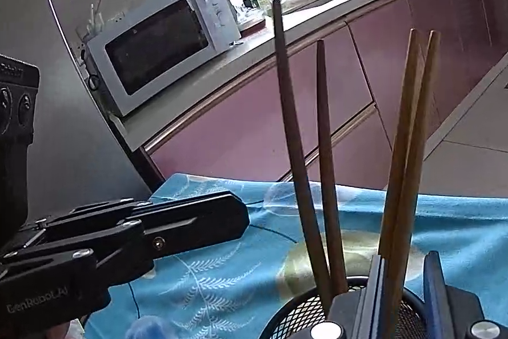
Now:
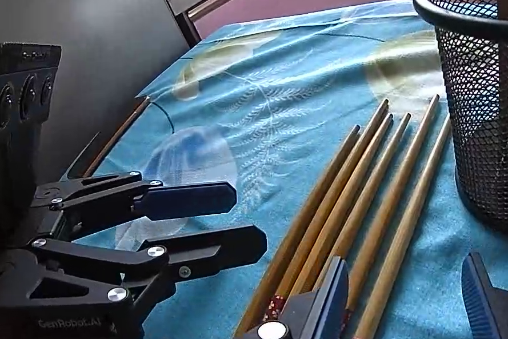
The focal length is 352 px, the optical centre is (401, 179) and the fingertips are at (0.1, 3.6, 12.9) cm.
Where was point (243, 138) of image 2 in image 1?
out of view
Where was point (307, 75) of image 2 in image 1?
[235, 281]
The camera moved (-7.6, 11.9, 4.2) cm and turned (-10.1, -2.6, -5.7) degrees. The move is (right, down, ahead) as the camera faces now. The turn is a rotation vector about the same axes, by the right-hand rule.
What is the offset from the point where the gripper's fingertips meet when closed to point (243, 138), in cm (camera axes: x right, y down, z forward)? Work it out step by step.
Same point in image 1: out of view, so can't triangulate
Depth by eye ≈ 25.0 cm
Right of the camera ≈ -12.2 cm
Down from the camera ≈ -3.2 cm
From the fingertips = (right, down, depth) − fingertips = (-12.2, -3.2, 25.0) − (0.1, 3.6, 12.9) = (-12.3, -6.8, 12.1) cm
Between the fingers? no
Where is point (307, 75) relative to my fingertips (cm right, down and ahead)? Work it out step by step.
Same point in image 1: (235, 281)
Lens distortion: too large to triangulate
Depth by eye ≈ 28.7 cm
Right of the camera ≈ -8.1 cm
Down from the camera ≈ -9.1 cm
From the fingertips = (right, down, depth) − fingertips = (-8.1, -9.1, 28.7) − (0.1, 3.6, 12.9) = (-8.2, -12.7, 15.8) cm
Between the fingers? no
